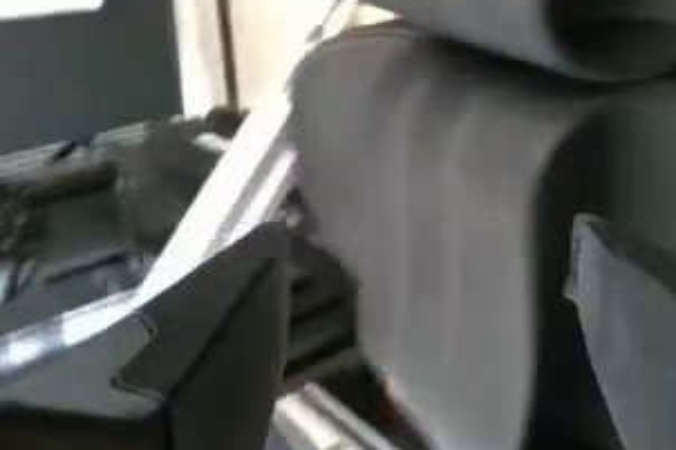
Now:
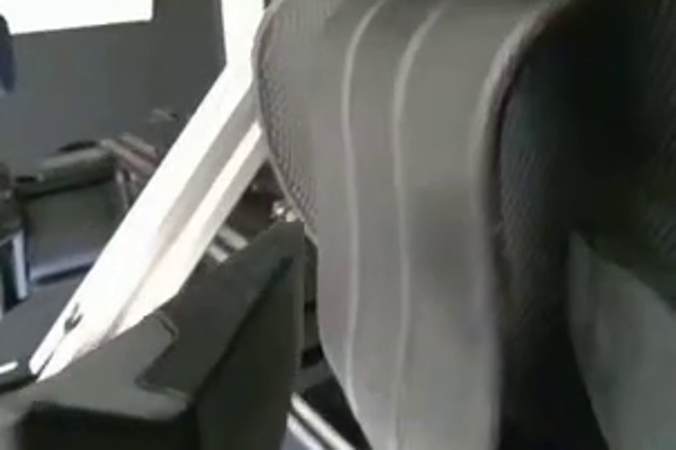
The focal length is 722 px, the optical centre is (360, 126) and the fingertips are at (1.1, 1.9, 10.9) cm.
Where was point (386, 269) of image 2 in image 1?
[431, 291]
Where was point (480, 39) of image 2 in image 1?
[514, 142]
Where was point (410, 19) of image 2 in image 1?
[451, 107]
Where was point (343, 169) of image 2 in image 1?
[391, 215]
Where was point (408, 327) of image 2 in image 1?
[451, 343]
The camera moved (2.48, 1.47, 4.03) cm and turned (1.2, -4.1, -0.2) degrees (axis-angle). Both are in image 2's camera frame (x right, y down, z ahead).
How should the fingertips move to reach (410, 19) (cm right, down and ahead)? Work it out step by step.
Match in image 1: (451, 107)
Lens distortion: small
With the camera's turn undone = (451, 107) rotated by (-1.2, 4.1, 0.2) degrees = (504, 122)
Shift in y = 122 − 19 = 103 px
Pixels from centre = 122 − 126 = -4 px
Depth = (focal length × move down − pixels from centre × move ahead) ÷ shift = (722 × 1.47 − (-4) × 4.03) ÷ 103 = (1061.34 − (-16.12)) ÷ 103 = 1077.46 ÷ 103 = 10.5 cm
Right of the camera = (x − centre x) × depth ÷ focal length = (410 − 360) × 10.5 ÷ 722 = 0.7 cm
Down from the camera = (y − centre y) × depth ÷ focal length = (19 − 126) × 10.5 ÷ 722 = -1.6 cm
Offset = (right, down, depth) − fingertips = (0.7, -1.6, 10.5) − (1.1, 1.9, 10.9) = (-0.4, -3.5, -0.4) cm
Between the fingers? no
